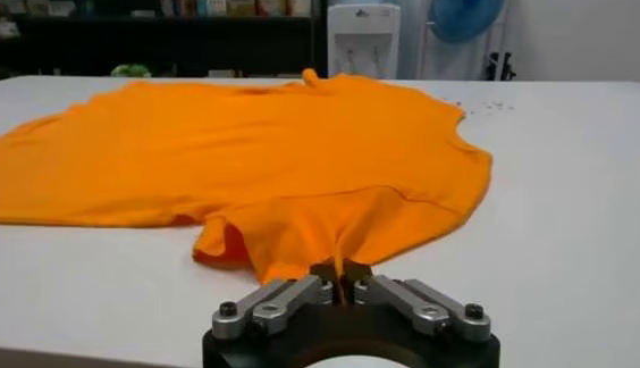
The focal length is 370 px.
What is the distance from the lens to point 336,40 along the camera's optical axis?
5.120ft

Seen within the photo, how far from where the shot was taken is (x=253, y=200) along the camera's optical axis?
294 millimetres

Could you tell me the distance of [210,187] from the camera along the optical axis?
314 millimetres

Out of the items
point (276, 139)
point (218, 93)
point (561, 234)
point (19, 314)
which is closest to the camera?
point (19, 314)

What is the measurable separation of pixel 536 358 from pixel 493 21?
60.76 inches

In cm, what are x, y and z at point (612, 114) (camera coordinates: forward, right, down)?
(48.3, 38.5, -9.2)

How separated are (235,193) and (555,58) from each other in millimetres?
2032

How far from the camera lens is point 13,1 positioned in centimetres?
199.9

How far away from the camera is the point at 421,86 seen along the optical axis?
0.630 metres

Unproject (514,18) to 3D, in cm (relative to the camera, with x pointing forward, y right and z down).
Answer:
(175.5, 93.1, -79.0)

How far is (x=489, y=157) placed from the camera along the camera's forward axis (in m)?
0.363

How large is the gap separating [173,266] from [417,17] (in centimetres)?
186.2

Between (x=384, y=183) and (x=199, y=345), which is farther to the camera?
(x=384, y=183)

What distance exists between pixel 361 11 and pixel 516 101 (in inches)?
44.03

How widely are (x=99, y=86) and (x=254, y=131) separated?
0.418m

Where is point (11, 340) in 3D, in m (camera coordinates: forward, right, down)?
(0.185, -0.153, 0.078)

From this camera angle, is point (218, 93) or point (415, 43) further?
point (415, 43)

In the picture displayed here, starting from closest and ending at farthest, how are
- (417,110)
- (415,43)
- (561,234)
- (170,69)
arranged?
(561,234)
(417,110)
(415,43)
(170,69)

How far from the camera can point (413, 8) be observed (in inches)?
69.75

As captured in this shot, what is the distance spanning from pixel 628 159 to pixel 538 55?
1.751 m

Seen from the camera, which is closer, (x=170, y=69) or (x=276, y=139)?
(x=276, y=139)

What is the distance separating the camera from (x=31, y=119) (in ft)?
1.661

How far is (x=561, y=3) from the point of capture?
5.562ft
